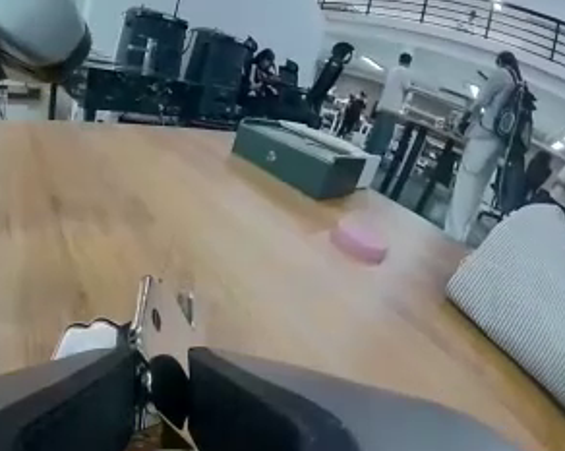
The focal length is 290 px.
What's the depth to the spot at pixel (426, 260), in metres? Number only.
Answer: 0.49
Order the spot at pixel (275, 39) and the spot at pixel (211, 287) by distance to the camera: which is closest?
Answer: spot at pixel (211, 287)
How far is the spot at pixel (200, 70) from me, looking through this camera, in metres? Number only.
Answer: 2.64
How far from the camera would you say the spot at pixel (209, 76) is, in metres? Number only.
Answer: 2.70
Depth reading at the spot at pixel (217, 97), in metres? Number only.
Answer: 2.88
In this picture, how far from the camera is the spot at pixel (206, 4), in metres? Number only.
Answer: 2.44
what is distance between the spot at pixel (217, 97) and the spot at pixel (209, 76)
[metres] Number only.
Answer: 0.25
